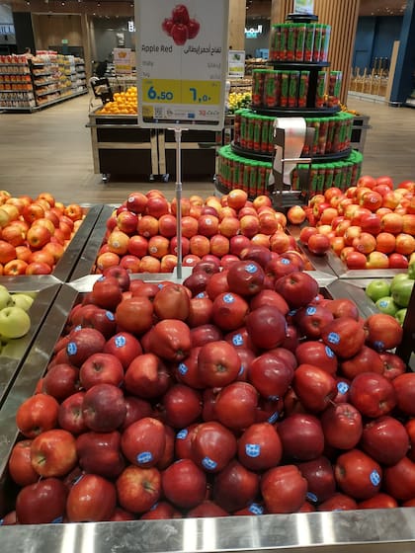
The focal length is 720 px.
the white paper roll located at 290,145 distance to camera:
292.7 centimetres.
